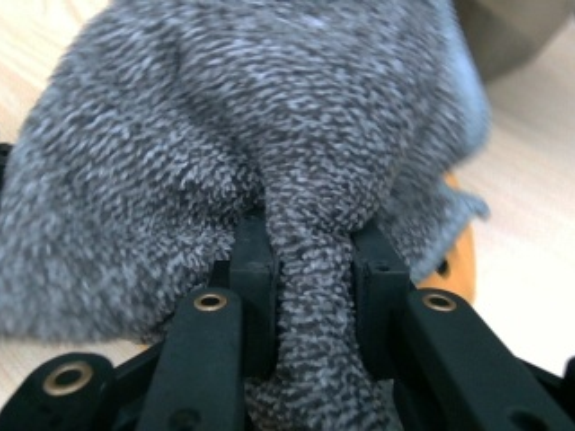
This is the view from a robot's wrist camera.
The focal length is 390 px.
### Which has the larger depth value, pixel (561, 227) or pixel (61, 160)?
pixel (561, 227)

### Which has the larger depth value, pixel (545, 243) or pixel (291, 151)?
pixel (545, 243)

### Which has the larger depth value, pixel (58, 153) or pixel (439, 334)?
pixel (58, 153)

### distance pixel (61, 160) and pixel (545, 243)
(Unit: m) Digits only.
0.220

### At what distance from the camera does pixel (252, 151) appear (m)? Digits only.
0.089

